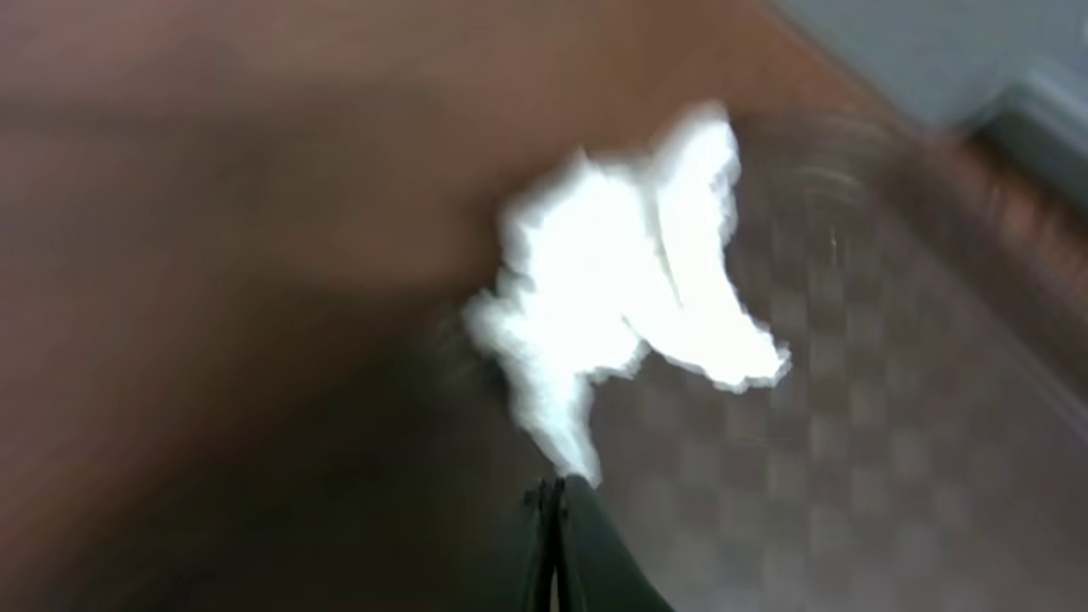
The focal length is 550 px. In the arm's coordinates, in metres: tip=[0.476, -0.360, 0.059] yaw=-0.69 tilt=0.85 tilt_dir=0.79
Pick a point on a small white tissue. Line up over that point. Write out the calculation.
Small white tissue: pixel (614, 289)
Going straight down, the gripper lands at: (520, 513)
Gap right in the picture: about 0.021 m
Gap up in the picture: about 0.053 m
Picture right, in the arm's axes = (cos(yaw), sin(yaw)) = (cos(-0.69), sin(-0.69)) = (0.771, -0.637)
Picture up, in the arm's axes = (-sin(yaw), cos(yaw)) = (0.637, 0.771)
Move = gap right * picture right + gap up * picture up = 0.021 * (0.771, -0.637) + 0.053 * (0.637, 0.771) = (0.050, 0.027) m
Goal = tip + move = (0.476, -0.360) + (0.050, 0.027) = (0.526, -0.333) m
Length of the move = sqrt(0.050^2 + 0.027^2) = 0.057 m
Lined up to begin with (within 0.02 m)? 0.057 >= 0.02, so no
